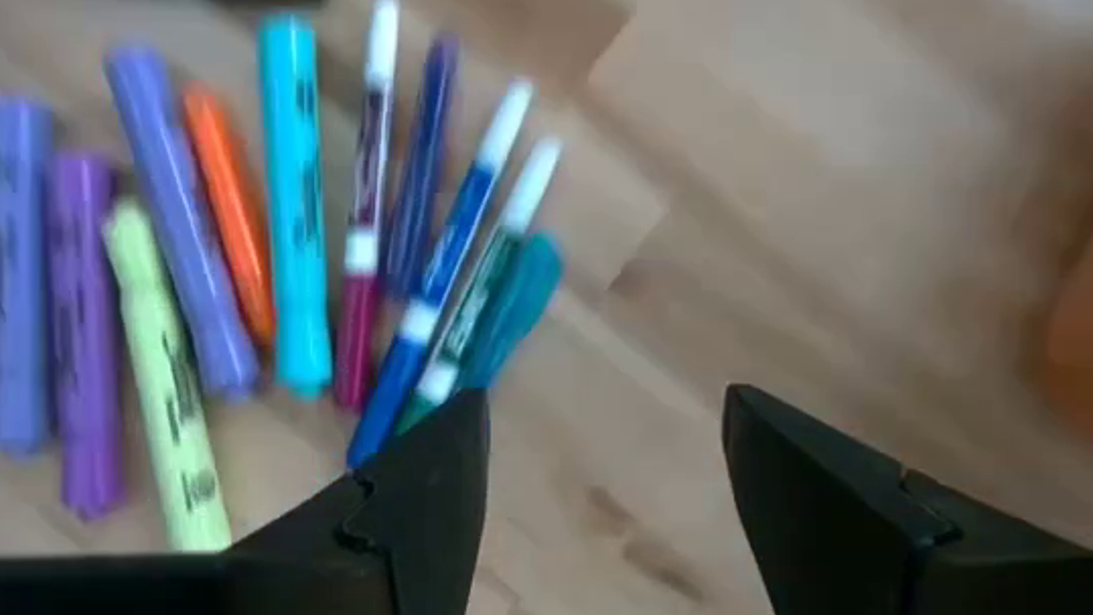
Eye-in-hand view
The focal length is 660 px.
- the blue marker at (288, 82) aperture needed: 0.016m
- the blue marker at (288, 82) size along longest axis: 0.124m
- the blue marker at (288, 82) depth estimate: 0.211m
